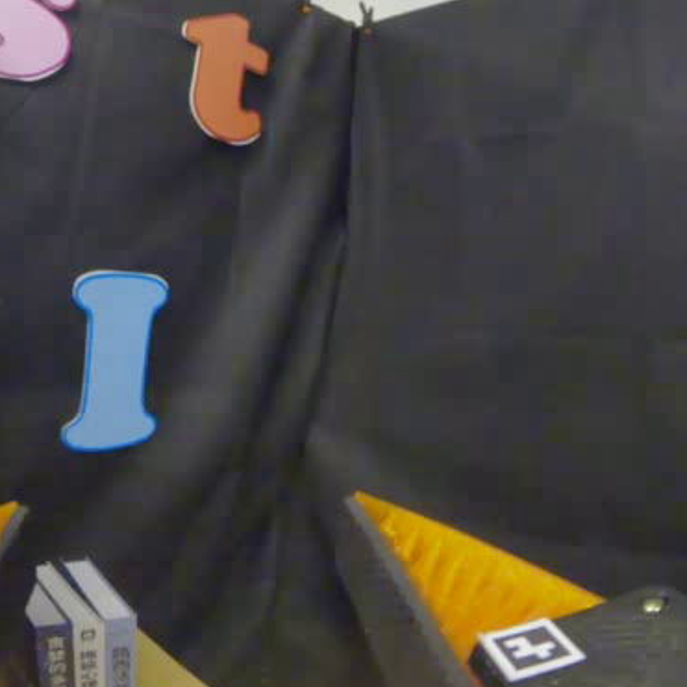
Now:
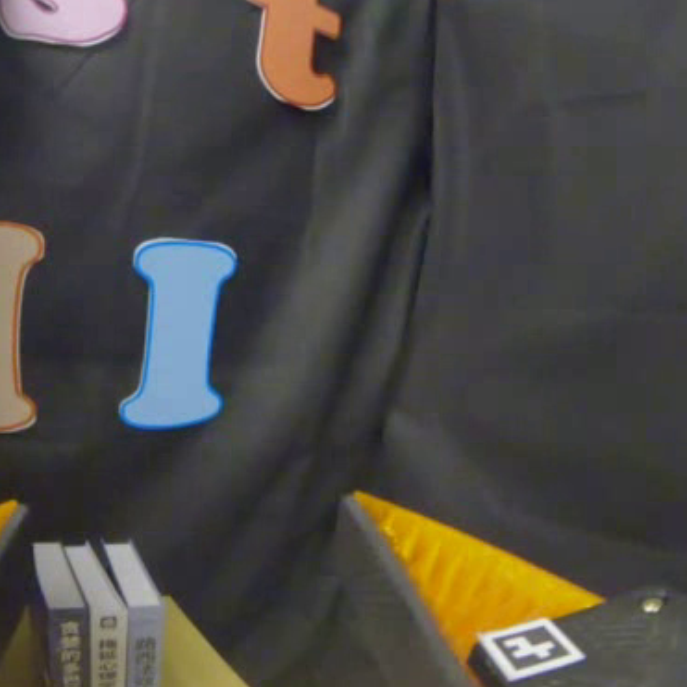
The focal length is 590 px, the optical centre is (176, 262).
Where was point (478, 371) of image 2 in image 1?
[395, 390]
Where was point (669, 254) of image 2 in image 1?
[574, 285]
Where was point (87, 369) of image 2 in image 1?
[29, 396]
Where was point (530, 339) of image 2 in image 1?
[443, 361]
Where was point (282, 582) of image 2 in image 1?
[218, 590]
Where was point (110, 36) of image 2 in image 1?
[53, 70]
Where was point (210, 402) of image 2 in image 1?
[145, 425]
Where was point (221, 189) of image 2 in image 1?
[153, 222]
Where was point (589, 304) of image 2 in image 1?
[499, 329]
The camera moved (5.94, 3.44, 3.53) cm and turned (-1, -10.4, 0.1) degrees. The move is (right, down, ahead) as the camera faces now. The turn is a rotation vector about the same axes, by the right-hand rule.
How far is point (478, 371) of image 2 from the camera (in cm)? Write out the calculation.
In image 1: (395, 390)
Lens distortion: too large to triangulate
Estimated depth ~ 73.4 cm
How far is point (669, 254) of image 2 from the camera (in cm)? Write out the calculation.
In image 1: (574, 285)
Lens distortion: too large to triangulate
Estimated depth ~ 52.1 cm
